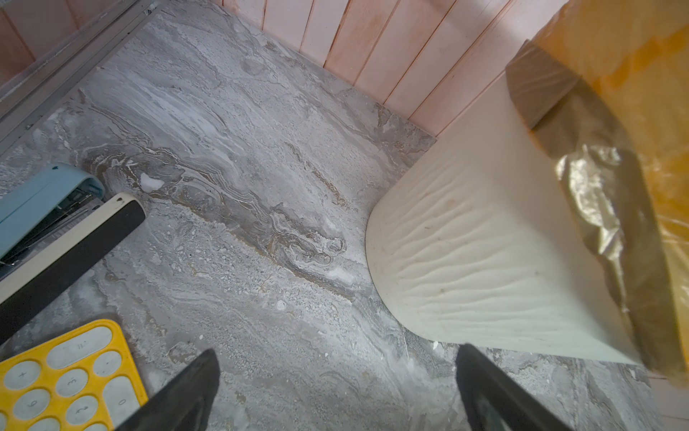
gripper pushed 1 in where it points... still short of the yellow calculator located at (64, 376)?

Yes.

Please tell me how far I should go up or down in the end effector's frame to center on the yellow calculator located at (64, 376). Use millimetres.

81 down

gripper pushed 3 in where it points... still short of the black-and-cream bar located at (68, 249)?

Yes.

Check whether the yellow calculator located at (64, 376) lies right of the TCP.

No.

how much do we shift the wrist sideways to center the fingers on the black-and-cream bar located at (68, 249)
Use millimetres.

194 left

